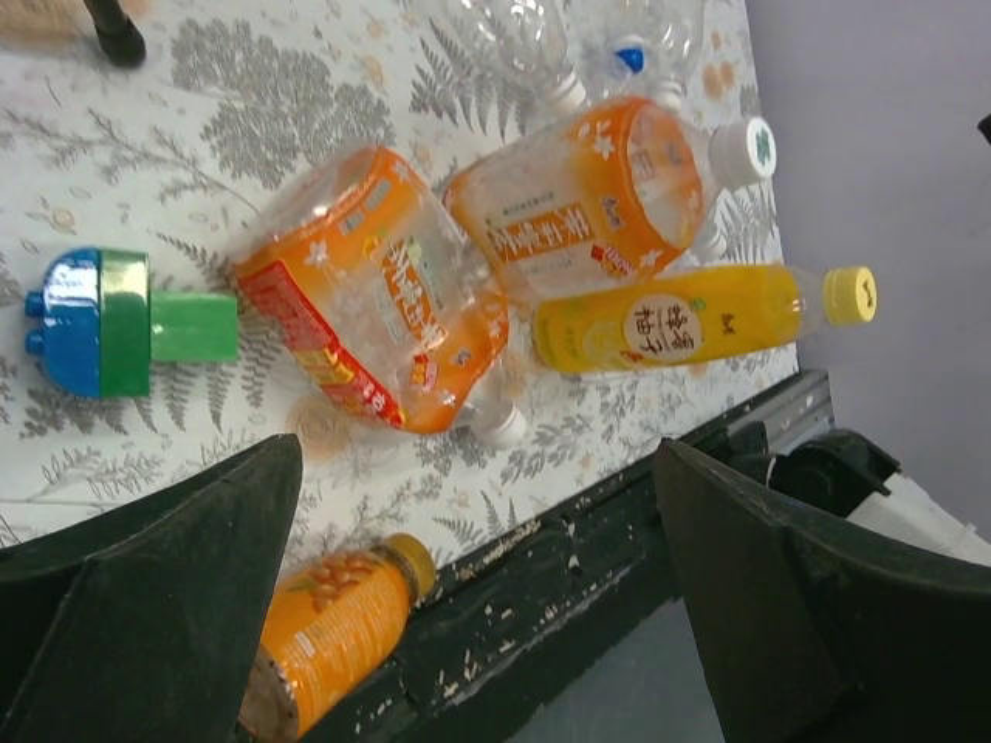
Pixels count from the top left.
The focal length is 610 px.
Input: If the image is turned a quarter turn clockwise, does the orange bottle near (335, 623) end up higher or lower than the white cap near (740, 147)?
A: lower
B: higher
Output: B: higher
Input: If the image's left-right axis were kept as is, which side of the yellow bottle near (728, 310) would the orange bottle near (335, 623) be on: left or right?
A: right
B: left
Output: B: left
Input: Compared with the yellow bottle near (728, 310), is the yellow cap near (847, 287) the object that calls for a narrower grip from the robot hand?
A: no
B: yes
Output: B: yes
